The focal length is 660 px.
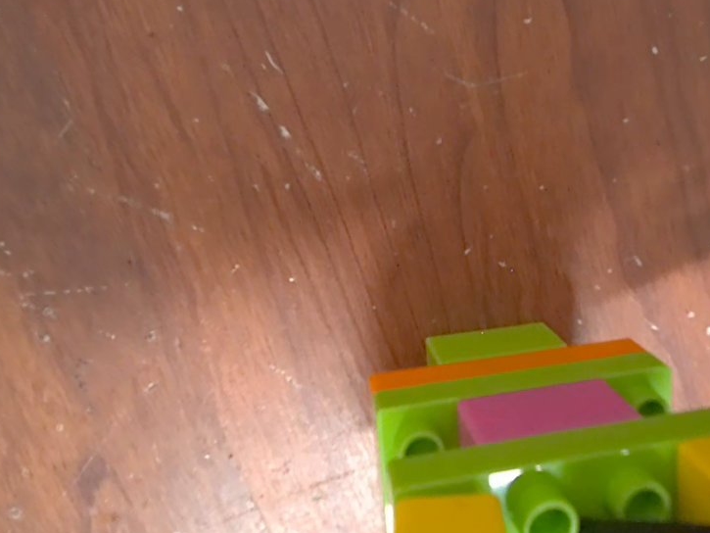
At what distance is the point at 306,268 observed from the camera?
0.167 meters

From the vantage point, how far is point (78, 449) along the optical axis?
0.573ft

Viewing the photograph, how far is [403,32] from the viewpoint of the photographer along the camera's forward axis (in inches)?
6.13

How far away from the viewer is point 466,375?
14.1cm

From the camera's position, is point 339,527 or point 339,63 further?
point 339,527

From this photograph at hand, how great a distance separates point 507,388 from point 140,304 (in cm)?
8.9

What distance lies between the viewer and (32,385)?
17.1cm

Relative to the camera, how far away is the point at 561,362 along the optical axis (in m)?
0.140

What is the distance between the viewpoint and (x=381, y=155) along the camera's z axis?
0.161 m

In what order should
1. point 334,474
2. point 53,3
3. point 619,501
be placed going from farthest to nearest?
point 334,474, point 53,3, point 619,501

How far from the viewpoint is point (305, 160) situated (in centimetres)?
16.1

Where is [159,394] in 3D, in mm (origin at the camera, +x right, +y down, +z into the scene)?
(-46, 29, 172)

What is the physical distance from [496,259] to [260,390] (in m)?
0.067

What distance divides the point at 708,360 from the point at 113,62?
0.557ft

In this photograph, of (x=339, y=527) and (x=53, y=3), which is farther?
(x=339, y=527)

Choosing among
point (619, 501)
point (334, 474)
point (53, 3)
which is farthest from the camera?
point (334, 474)

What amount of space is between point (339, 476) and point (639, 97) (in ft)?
0.400

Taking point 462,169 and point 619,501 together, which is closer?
point 619,501

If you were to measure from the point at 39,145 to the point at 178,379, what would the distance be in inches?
2.33

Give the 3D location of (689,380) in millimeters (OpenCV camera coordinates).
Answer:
(97, 31, 178)

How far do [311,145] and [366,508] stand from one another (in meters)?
0.091

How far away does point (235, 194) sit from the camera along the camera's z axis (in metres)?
0.162

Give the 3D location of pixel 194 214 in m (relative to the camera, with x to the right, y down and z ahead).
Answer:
(-0.036, -0.012, 0.163)
